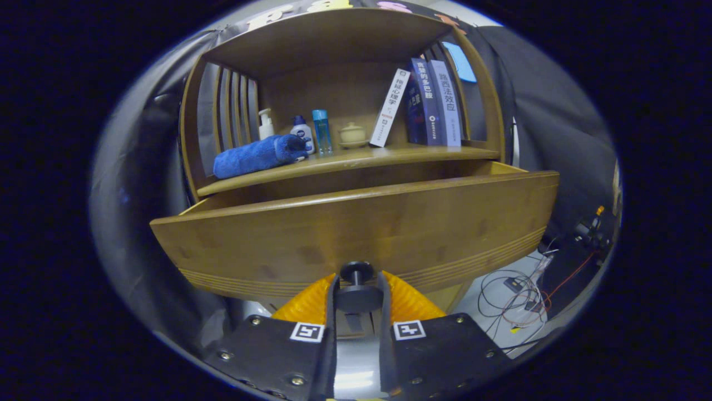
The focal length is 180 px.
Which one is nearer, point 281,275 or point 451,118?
point 281,275

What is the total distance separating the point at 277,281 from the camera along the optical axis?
15.0 cm

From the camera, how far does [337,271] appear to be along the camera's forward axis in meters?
0.147

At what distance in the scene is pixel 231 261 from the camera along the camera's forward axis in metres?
0.141

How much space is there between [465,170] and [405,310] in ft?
1.081

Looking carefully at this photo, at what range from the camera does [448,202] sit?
0.421ft

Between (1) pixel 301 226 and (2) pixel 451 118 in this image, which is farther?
(2) pixel 451 118

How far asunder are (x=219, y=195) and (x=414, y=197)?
0.326 m

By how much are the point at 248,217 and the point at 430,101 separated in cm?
41.3

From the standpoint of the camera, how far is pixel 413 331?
0.058 m

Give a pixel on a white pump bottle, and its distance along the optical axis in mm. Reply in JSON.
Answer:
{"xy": [266, 123], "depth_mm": 414}

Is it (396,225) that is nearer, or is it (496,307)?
(396,225)

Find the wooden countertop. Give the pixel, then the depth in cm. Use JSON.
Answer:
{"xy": [356, 157], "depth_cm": 24.0}

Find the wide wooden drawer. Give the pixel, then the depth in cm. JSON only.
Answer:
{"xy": [356, 223], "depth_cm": 13.0}

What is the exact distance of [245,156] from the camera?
0.857 ft

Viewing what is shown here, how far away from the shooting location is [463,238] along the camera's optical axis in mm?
144

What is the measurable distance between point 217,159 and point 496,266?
49.4 cm

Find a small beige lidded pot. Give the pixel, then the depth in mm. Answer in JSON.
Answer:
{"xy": [352, 134], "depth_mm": 435}

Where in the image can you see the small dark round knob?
(357,284)

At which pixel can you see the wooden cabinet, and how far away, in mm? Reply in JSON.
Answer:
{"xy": [345, 83], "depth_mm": 458}

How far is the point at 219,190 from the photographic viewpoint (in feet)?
0.765

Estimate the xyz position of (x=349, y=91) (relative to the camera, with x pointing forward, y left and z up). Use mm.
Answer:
(471, 35, 431)

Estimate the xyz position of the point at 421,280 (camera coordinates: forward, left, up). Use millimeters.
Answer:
(157, -59, -80)
